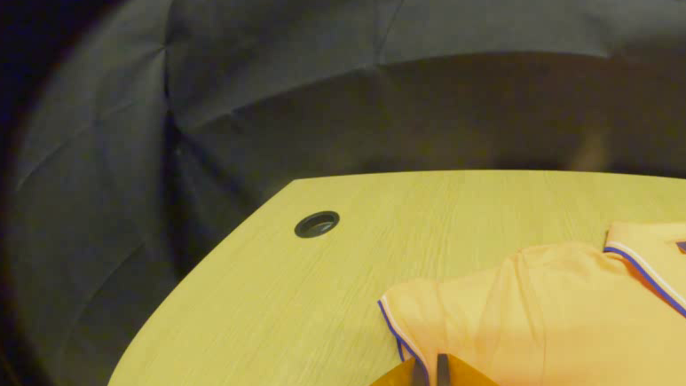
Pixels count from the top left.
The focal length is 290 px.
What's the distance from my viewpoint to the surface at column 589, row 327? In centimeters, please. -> 10.2 cm.
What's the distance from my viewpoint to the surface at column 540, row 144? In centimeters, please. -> 30.0 cm.
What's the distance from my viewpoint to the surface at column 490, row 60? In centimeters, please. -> 28.7 cm.
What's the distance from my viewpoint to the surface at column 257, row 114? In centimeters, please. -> 51.6 cm.
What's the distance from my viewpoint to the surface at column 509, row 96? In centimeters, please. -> 29.5 cm.
